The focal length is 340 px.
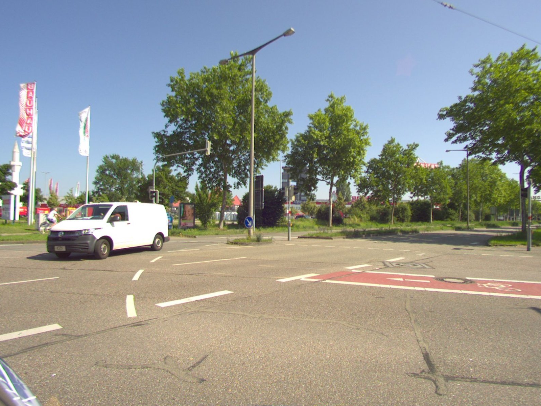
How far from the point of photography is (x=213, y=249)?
16.1 metres

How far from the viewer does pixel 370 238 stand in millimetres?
24255

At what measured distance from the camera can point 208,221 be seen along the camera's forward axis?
118 feet

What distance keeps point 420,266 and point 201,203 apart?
26.2 meters

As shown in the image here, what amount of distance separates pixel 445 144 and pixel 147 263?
23148 mm

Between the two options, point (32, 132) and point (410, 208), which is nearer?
point (32, 132)

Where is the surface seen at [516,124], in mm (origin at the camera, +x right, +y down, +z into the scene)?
(14354, -4468, 19750)

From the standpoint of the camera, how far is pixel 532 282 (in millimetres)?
9014

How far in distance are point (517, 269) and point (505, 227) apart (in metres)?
50.7

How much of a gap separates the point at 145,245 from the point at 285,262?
18.3ft

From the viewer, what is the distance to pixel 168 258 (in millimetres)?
13025

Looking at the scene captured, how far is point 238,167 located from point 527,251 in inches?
843

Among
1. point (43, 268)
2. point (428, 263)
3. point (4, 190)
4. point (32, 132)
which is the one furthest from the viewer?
point (4, 190)

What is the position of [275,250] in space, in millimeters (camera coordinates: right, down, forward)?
(217, 2207, 16053)

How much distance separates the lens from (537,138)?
19.9m

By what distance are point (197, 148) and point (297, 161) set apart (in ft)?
47.1

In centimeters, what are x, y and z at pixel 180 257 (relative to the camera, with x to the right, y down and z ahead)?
(-346, 204, 1288)

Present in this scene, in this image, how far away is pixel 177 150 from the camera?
26225 mm

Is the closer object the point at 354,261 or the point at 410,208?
the point at 354,261

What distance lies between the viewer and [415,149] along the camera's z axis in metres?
47.1

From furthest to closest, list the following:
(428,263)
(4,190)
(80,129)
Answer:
1. (4,190)
2. (80,129)
3. (428,263)

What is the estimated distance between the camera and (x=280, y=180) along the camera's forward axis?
69682mm

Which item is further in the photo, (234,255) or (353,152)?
(353,152)
